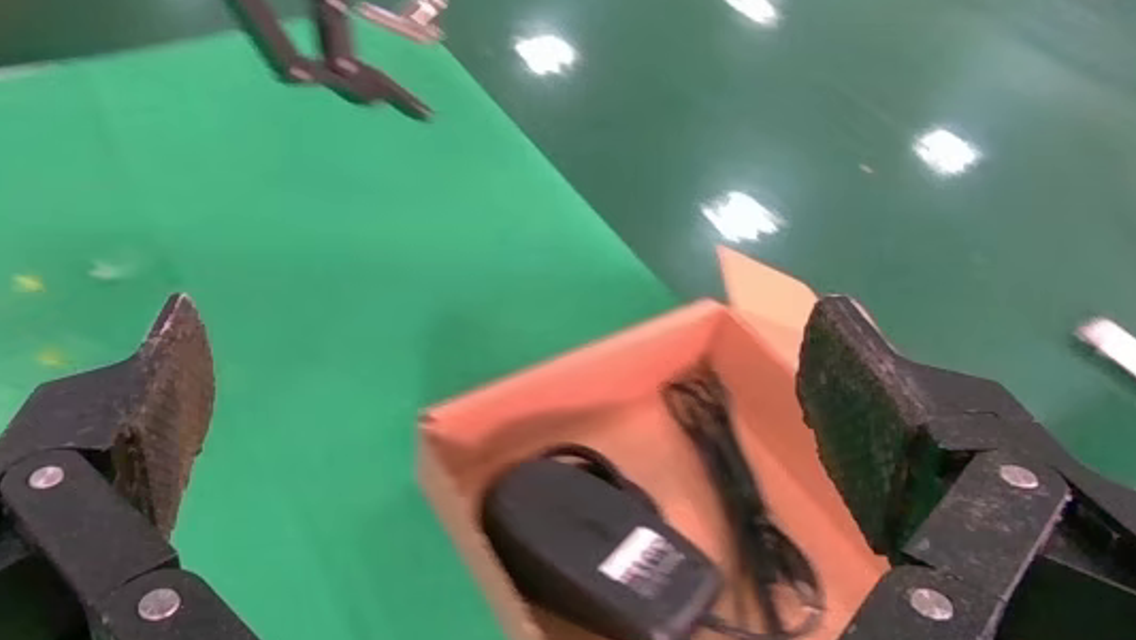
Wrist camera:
Prompt: Does the plug at (602,562) measure under 5 inches across?
Response: yep

Prompt: From what you can see on screen, is the box at (582,397) up or down from the plug at (602,562)?
Response: up

